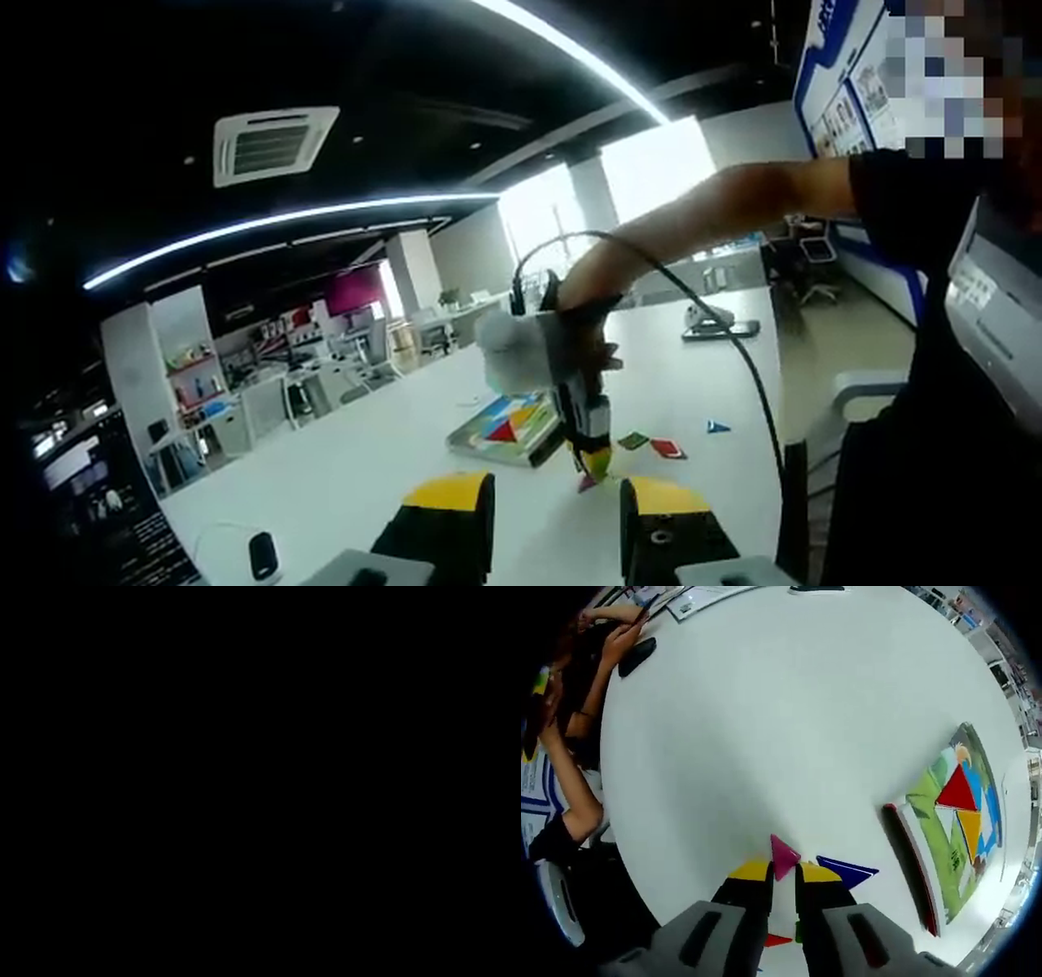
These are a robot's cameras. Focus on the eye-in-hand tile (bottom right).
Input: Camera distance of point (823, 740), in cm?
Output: 13.1
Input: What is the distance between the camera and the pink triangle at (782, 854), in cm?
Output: 12.1
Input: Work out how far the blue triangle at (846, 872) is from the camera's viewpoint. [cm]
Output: 11.8
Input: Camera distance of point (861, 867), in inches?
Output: 4.6
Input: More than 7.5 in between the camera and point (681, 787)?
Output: No.
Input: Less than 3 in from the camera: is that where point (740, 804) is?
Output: No.
